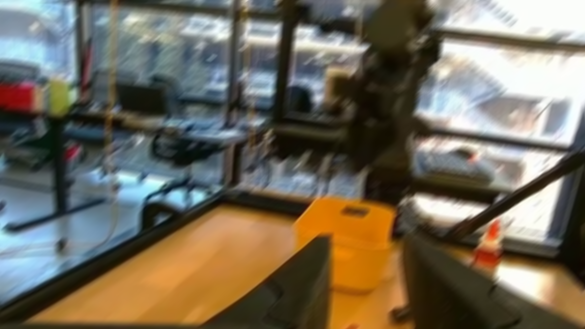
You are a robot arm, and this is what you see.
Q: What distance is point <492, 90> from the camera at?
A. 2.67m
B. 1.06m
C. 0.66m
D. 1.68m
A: A
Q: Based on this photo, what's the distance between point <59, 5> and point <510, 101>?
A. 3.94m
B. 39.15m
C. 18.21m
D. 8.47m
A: A
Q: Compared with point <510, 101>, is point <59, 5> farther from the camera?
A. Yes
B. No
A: A
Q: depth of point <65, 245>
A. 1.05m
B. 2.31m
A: B
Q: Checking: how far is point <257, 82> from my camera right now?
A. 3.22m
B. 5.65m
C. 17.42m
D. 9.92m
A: A
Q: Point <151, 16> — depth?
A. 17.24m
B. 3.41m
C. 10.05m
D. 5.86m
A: B
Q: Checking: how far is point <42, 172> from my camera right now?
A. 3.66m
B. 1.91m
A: A
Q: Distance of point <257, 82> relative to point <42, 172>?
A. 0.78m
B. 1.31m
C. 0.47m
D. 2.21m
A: D
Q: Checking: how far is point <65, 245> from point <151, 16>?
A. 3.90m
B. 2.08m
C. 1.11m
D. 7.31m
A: B
